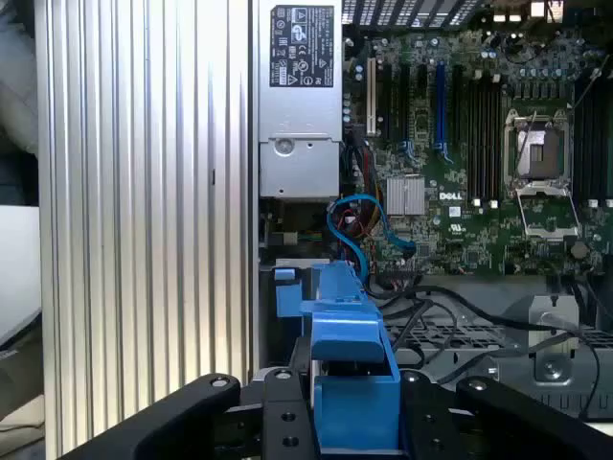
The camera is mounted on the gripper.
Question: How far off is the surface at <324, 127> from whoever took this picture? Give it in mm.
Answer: 296 mm.

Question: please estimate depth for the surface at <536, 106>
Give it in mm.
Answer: 438 mm.

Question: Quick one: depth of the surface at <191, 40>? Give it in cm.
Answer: 45.7 cm.

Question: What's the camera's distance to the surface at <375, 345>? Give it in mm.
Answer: 103 mm.

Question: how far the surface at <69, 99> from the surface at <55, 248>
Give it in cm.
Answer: 18.5 cm.

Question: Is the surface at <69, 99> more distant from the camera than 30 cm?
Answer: Yes.

